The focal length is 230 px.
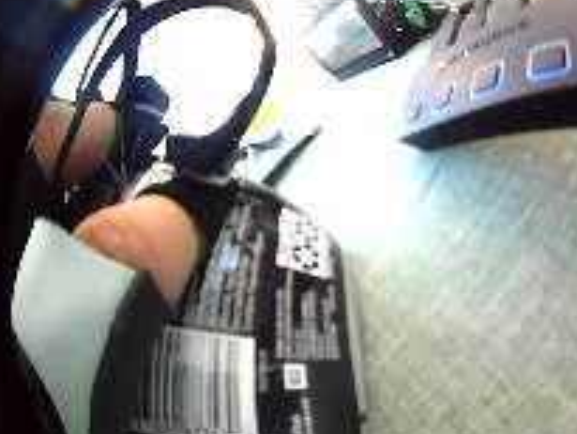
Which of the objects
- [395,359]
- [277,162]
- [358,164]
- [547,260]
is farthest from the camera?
[277,162]

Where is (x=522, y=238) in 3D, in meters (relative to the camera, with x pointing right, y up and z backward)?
(0.068, -0.004, -0.044)

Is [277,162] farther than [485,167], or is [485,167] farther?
[277,162]

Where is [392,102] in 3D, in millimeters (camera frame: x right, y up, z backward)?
(76, 96, -162)

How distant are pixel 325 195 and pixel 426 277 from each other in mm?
98

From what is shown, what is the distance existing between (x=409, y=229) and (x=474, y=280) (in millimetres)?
36

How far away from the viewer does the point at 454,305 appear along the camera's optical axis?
54 mm

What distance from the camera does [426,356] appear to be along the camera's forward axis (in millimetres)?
53

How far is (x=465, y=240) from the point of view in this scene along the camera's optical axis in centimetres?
6.0

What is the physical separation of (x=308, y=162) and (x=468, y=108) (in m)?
0.162

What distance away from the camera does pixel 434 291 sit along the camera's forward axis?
0.062 meters

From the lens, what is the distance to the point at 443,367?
0.046 metres

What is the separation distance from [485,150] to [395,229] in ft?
0.169

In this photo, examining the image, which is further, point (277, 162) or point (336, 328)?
point (277, 162)

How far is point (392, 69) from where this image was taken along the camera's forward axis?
20.6 centimetres

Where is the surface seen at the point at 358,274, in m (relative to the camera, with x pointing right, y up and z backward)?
(0.030, -0.025, -0.095)

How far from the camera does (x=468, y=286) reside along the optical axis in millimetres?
53

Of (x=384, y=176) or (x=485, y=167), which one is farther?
(x=384, y=176)

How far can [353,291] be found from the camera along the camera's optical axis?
9.2 cm

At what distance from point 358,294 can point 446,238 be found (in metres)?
0.043

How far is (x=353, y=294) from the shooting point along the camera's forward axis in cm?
9.0

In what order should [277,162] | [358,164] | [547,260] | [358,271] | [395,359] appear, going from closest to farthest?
[547,260], [395,359], [358,271], [358,164], [277,162]

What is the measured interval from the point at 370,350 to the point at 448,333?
0.030 meters
